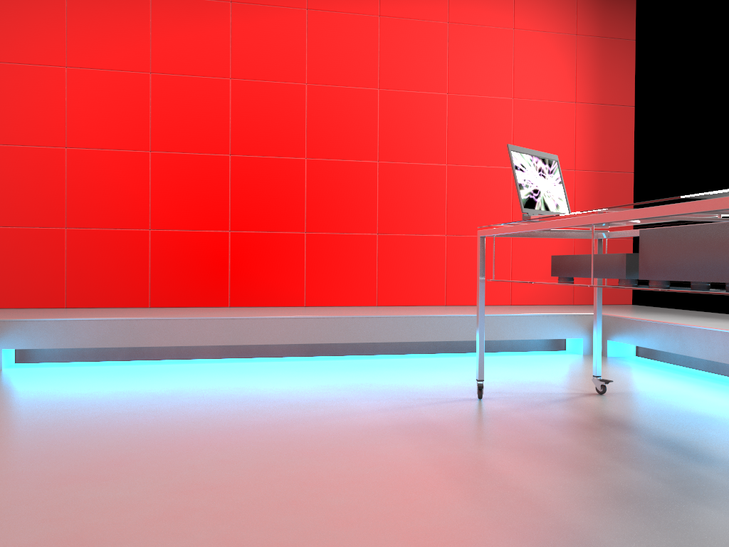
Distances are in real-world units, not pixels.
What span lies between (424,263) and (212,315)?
1605 mm

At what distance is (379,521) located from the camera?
1310 millimetres

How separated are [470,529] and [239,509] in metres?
0.49

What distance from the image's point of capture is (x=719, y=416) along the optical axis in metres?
2.26

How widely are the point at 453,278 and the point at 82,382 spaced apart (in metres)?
2.56

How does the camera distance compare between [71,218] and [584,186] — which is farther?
[584,186]

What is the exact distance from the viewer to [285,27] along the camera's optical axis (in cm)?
421

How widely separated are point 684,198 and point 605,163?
356cm

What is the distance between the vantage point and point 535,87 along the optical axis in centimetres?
460

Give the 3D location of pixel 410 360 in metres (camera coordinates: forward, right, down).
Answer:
(3.57, 0.26, 0.49)

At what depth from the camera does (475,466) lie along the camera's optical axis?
167 centimetres

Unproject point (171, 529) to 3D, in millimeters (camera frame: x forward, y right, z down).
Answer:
(1260, -384, 511)

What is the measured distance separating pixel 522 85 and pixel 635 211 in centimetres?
328

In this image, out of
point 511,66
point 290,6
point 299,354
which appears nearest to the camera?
point 299,354

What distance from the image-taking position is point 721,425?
213 centimetres

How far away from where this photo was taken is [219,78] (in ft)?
13.5

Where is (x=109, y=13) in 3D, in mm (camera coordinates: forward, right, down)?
(3972, -1606, -1637)

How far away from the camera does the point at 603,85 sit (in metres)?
4.72

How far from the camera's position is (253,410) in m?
2.30

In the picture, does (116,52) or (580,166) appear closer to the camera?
(116,52)

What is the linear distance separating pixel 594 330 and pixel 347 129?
2324 millimetres

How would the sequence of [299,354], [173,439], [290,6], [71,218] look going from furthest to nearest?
[290,6] → [71,218] → [299,354] → [173,439]

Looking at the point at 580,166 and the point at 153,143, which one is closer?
the point at 153,143
